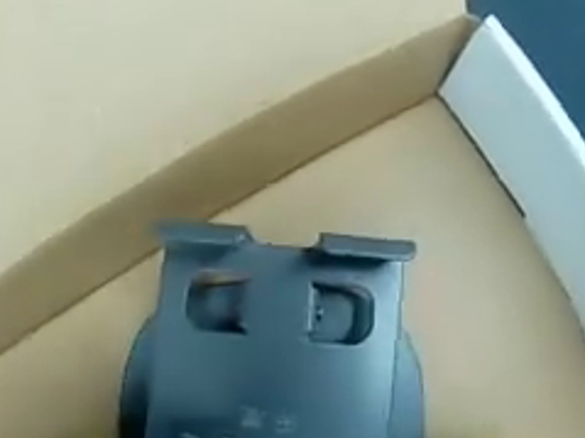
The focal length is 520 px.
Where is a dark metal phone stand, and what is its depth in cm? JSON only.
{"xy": [272, 422], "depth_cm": 12.0}
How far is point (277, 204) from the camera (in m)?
0.148
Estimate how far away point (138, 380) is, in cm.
14.2
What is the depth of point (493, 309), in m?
0.145
